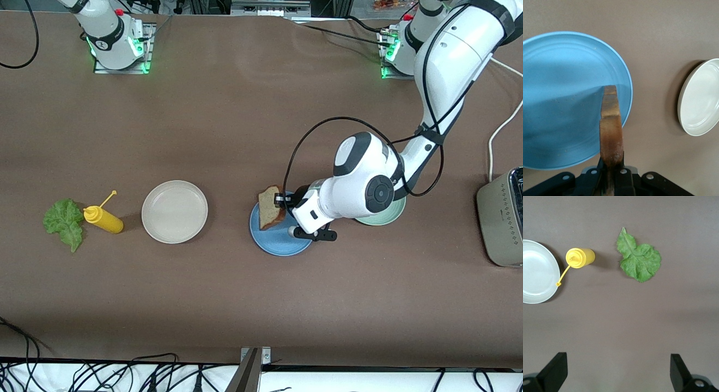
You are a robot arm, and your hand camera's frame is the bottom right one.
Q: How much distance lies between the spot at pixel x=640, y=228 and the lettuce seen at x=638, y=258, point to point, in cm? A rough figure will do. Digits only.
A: 9
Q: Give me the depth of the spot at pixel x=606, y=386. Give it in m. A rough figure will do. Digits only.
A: 0.67
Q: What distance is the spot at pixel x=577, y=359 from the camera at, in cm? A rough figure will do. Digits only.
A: 65
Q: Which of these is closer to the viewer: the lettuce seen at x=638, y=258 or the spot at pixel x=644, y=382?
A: lettuce seen at x=638, y=258
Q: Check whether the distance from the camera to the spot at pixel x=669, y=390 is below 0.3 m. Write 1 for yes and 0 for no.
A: 0
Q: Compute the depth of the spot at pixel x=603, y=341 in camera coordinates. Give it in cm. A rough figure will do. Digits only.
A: 63
